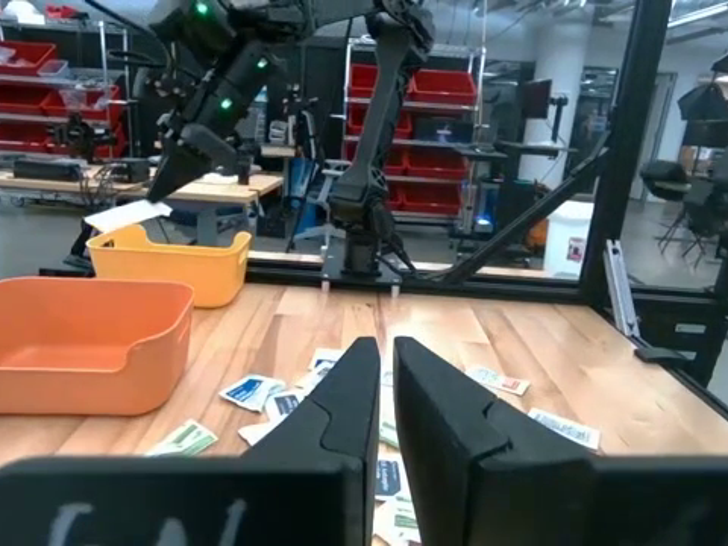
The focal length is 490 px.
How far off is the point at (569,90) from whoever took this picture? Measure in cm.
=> 424.9 cm
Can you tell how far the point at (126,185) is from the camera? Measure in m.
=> 1.968 m
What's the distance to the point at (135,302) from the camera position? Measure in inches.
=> 19.7 in
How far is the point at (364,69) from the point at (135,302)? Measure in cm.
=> 422.1 cm
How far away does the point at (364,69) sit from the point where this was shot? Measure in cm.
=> 430.5 cm
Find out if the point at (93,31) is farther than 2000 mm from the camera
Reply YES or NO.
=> YES
